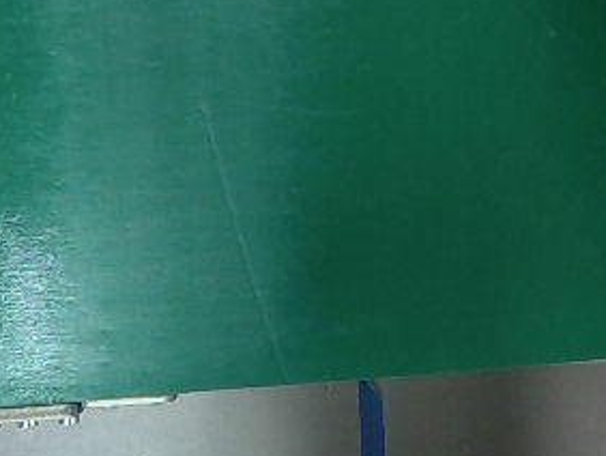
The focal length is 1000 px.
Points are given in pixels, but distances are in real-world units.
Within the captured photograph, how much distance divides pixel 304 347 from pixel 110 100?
4.25 inches

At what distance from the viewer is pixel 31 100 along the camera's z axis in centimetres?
34.2

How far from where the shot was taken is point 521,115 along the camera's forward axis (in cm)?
34.7

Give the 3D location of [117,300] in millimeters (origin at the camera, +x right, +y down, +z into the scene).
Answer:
(-65, 25, 344)

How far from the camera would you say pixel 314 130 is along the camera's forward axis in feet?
1.132

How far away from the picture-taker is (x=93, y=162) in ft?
1.125

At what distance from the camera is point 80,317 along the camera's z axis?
34.3cm

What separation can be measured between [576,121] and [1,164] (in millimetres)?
198

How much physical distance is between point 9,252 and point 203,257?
0.067 metres

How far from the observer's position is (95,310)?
344mm

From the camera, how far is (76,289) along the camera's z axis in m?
0.343

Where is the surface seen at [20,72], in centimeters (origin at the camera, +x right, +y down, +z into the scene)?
(-9.7, -5.3, 34.1)

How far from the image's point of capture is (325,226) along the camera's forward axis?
34.6cm

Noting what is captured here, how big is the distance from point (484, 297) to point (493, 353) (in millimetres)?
20

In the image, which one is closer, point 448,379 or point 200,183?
point 200,183

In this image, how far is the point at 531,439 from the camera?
1.382ft

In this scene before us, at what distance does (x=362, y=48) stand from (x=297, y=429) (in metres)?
0.165

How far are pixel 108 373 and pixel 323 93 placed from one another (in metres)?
0.122

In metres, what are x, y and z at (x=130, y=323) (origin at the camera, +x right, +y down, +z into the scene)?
(-0.060, 0.033, 0.344)

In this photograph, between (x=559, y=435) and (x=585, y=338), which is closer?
(x=585, y=338)

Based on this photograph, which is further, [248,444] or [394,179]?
[248,444]
